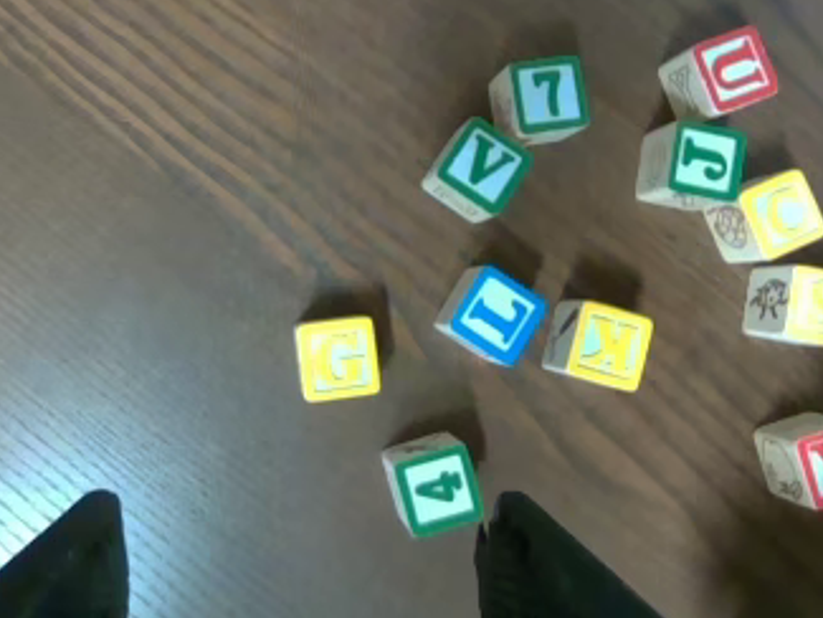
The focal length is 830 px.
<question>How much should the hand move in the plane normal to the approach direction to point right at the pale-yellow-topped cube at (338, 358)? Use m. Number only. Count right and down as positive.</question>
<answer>[0.016, 0.107]</answer>
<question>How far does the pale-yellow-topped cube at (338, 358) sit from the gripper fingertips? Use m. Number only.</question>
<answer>0.226</answer>
